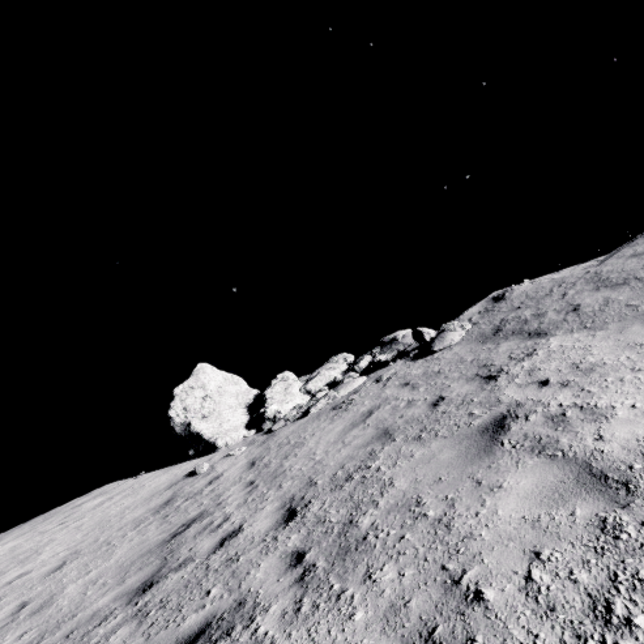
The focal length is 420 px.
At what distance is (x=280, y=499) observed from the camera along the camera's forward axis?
693cm

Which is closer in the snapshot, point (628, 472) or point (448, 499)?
point (628, 472)

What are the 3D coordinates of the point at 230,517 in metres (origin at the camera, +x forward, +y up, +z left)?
(7.19, -3.32, 1.54)

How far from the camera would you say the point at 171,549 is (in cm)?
698

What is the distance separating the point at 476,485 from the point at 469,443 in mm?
1079

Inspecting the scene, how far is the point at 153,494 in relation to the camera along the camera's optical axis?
11.3 metres

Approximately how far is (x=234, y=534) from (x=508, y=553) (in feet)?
14.4

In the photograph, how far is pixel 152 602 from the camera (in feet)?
17.2

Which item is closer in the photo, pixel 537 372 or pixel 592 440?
pixel 592 440

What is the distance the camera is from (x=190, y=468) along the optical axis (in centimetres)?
1257

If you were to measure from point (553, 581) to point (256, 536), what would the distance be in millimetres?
4150

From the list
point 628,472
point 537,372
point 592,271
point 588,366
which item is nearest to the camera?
point 628,472

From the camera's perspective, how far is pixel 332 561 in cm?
427

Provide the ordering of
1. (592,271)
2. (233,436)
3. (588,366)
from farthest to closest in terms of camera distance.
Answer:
1. (233,436)
2. (592,271)
3. (588,366)

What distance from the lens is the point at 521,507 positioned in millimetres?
3531

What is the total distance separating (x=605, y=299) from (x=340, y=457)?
6380 mm

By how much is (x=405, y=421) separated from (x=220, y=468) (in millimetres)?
5869

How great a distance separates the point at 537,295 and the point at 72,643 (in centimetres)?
1200

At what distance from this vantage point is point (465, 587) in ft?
9.83

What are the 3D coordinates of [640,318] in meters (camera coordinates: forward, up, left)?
(6.91, 0.05, -5.39)

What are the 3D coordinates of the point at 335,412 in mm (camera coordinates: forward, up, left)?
(10838, -2341, -350)

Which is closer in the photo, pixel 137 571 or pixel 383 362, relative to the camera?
pixel 137 571

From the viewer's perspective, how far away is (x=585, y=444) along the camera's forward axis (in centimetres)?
402
